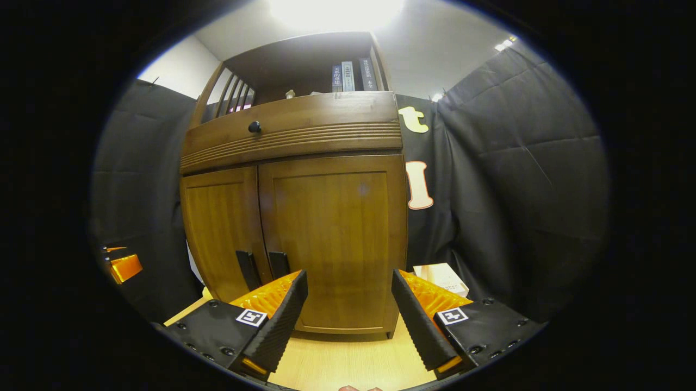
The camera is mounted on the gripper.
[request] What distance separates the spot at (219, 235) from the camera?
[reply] 0.30 meters
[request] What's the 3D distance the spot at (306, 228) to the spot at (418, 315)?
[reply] 0.25 meters
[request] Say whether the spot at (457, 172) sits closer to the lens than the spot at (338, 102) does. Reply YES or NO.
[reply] NO
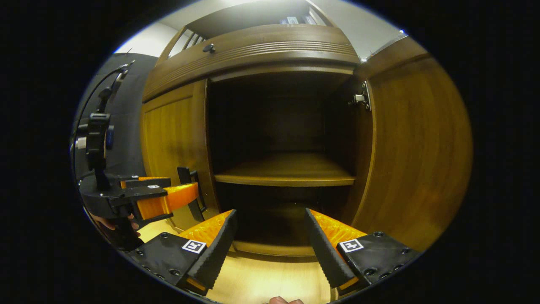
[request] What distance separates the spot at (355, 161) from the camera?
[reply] 0.21 meters
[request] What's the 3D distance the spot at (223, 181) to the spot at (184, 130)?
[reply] 0.13 meters
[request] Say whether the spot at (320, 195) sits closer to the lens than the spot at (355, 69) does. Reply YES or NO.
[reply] NO
